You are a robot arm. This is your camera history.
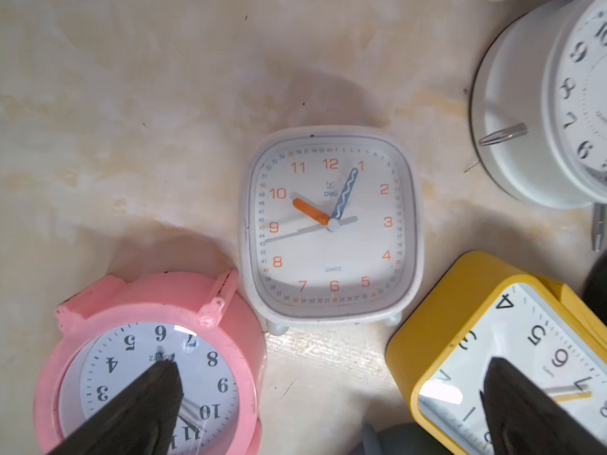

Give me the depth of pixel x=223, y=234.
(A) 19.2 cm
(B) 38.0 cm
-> A
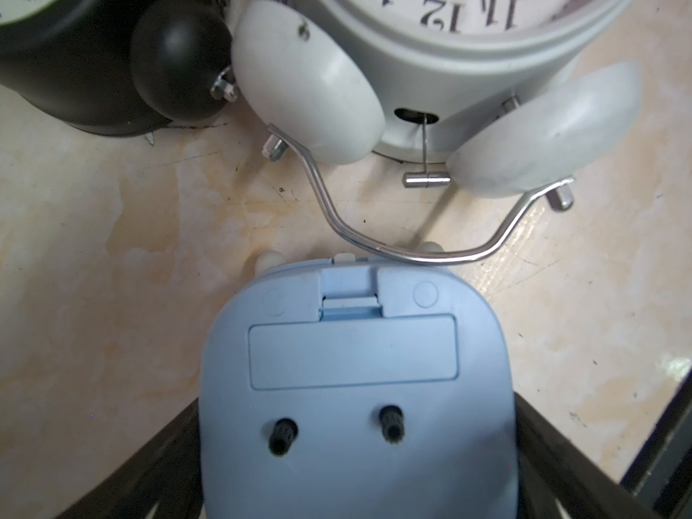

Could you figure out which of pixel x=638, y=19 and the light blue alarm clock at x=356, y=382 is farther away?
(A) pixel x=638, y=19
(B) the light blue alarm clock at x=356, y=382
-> A
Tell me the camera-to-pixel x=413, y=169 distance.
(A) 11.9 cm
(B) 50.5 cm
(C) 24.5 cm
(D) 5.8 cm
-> A
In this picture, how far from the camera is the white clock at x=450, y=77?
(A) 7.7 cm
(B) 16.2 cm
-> A
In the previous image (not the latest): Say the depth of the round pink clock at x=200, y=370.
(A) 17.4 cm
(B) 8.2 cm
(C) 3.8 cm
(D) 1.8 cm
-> A
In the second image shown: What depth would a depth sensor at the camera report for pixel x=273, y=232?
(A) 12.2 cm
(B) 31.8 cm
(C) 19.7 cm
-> A
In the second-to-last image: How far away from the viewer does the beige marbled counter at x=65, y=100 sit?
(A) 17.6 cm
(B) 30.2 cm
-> A
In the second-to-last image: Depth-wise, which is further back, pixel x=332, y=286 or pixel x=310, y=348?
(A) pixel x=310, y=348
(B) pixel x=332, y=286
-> A
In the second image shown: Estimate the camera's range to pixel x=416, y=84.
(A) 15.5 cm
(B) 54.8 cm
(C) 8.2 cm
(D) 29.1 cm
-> C
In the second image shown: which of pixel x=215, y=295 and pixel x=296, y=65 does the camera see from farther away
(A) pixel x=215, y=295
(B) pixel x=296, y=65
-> A
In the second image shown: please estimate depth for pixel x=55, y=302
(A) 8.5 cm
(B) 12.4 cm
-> B
